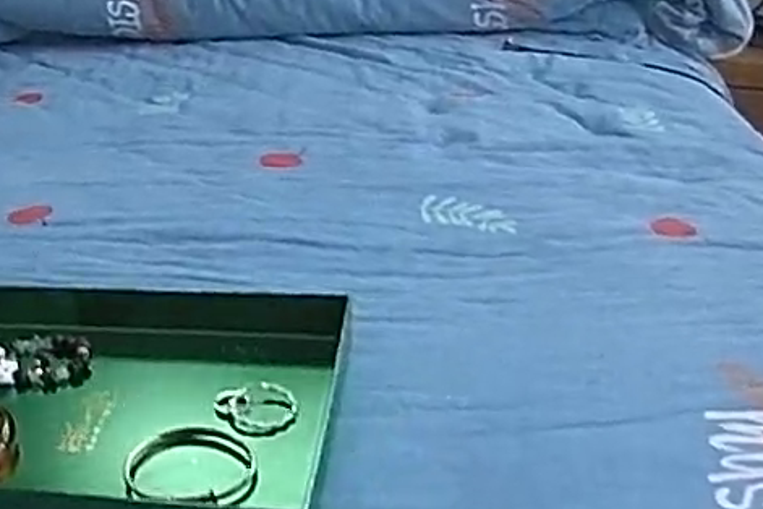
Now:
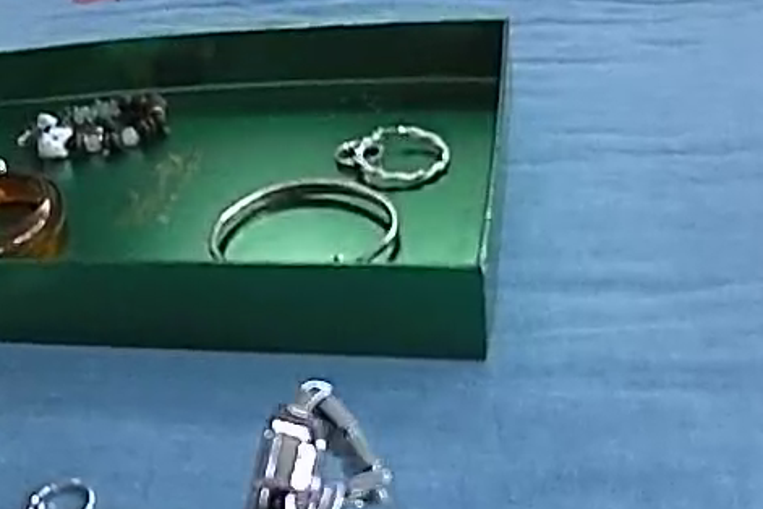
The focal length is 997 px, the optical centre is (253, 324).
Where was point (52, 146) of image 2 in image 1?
[2, 375]
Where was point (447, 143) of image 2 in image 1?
[297, 398]
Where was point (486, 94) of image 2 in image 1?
[329, 356]
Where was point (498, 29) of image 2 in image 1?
[343, 302]
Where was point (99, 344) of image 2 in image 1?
out of view
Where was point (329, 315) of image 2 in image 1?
out of view
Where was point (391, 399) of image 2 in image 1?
out of view
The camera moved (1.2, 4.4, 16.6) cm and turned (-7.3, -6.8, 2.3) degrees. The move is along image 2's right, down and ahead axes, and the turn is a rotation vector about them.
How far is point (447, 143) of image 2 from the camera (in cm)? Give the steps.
In image 1: (297, 398)
Lens distortion: small
Corrected for the turn = (297, 398) rotated by (7.3, 6.8, -2.3) degrees = (417, 267)
Disparity in y = 267 - 143 = 124 px
Pixels from centre = 267 - 324 = -57 px
Depth = (focal length × move down - pixels from centre × move ahead) / disparity = (997 × 4.4 - (-57) × 16.6) / 124 = (4386.8 - (-946.2)) / 124 = 5333 / 124 = 43.0 cm
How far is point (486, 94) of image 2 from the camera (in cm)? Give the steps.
In image 1: (329, 356)
Lens distortion: too large to triangulate
Depth ≈ 46.0 cm
